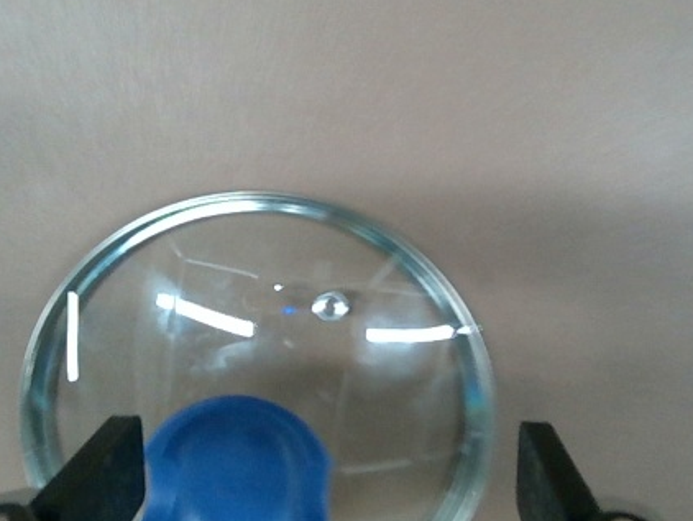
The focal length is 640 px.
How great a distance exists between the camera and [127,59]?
0.731 ft

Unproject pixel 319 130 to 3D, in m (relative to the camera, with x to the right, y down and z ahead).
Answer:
(-0.010, -0.047, 0.228)

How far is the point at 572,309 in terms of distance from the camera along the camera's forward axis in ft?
0.791

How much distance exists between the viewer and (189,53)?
22.2 centimetres

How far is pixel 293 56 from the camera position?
0.223 m

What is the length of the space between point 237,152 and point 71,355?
0.321ft

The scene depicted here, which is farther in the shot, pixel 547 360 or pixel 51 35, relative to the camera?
pixel 547 360

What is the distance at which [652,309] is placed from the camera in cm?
24.1

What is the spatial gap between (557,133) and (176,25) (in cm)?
14.2

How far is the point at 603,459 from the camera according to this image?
253 mm

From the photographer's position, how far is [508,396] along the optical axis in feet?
0.812

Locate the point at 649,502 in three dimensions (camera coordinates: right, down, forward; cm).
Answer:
(12.2, 9.7, 25.6)

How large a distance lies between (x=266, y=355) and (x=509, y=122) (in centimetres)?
12.5

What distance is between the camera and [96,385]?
0.802 feet

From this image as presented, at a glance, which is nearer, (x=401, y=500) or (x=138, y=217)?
(x=138, y=217)

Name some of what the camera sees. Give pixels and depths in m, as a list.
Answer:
- blue knob [238,490]: 0.196 m

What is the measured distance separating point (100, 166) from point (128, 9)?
0.056 m
